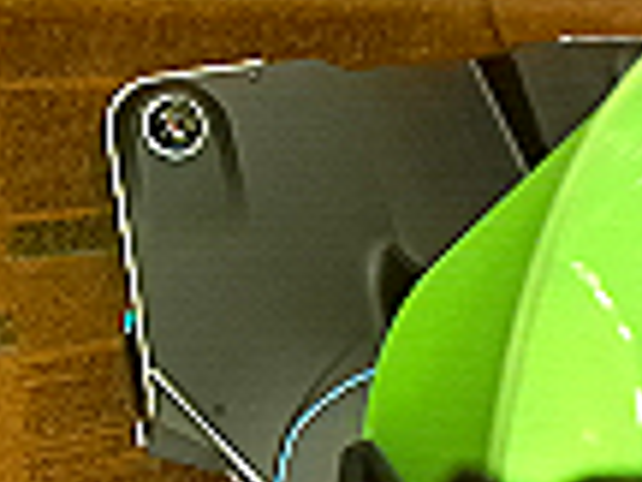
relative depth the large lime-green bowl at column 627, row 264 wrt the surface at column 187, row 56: -595 mm.
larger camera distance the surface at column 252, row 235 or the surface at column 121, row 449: The surface at column 121, row 449.
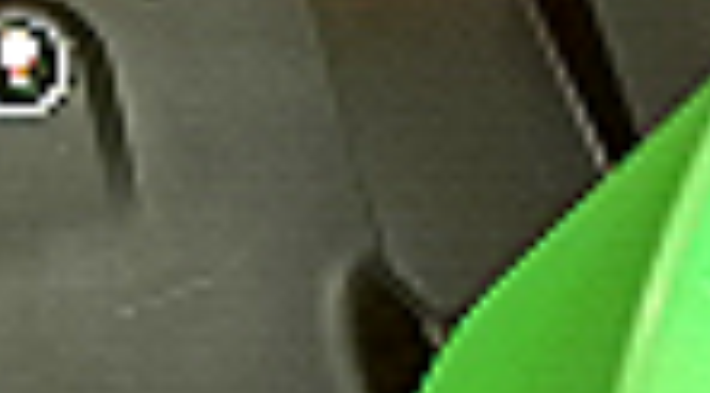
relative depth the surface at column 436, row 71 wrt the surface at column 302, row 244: 112 mm.
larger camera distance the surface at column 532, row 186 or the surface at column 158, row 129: The surface at column 532, row 186.
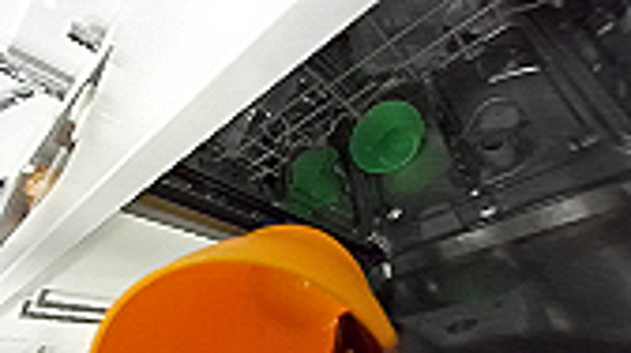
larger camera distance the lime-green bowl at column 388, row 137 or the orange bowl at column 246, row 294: The lime-green bowl.
